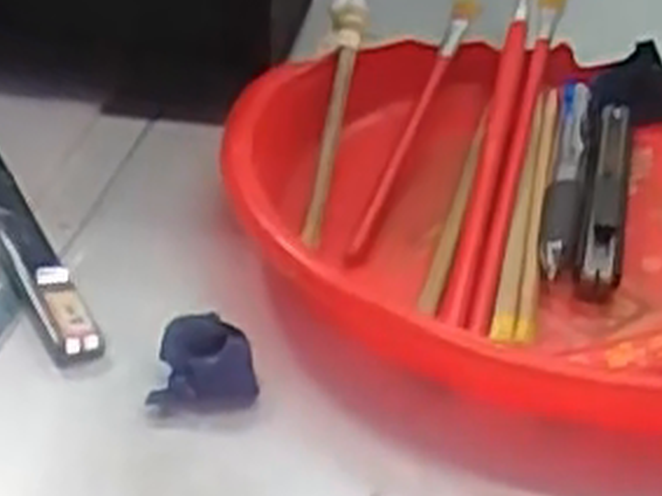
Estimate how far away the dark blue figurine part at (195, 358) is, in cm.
37.9
